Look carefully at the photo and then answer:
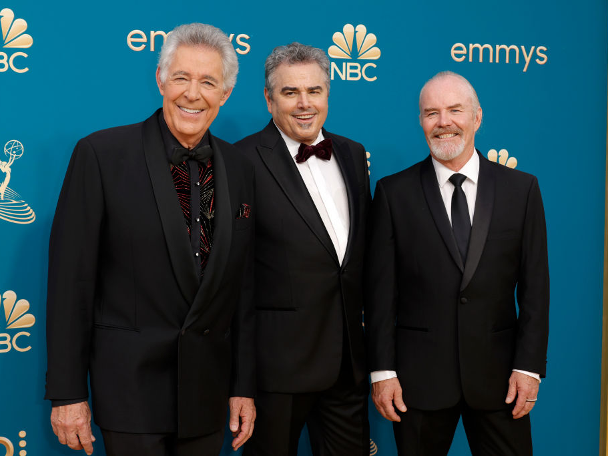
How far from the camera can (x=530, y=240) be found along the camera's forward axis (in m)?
2.08

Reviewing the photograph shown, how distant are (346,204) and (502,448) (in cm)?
97

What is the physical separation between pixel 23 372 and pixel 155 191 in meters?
1.15

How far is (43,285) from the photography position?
2.35 metres

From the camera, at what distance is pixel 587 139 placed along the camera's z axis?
301 centimetres

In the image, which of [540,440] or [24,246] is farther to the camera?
[540,440]

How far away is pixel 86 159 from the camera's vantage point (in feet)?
5.39

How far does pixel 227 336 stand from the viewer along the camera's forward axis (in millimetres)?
1833

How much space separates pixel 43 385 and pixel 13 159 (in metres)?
0.87

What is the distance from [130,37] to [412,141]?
1.28m

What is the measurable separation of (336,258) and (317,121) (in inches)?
18.9

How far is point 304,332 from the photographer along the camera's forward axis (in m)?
2.05

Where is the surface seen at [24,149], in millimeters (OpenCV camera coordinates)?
(-1046, -292, 2298)

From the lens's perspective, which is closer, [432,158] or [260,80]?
[432,158]

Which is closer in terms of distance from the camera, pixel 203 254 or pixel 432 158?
pixel 203 254

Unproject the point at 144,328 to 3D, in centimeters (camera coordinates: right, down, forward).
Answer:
(-43, 27, 167)

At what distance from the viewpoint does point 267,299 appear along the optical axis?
206 centimetres

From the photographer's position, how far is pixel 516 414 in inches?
81.3

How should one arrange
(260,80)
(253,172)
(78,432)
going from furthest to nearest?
(260,80) → (253,172) → (78,432)

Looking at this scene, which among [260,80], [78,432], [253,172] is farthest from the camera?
[260,80]

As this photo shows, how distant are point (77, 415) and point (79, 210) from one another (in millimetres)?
541

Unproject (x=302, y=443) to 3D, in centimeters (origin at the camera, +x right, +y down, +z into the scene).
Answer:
(-1, 97, 278)

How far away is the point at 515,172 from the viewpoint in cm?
216
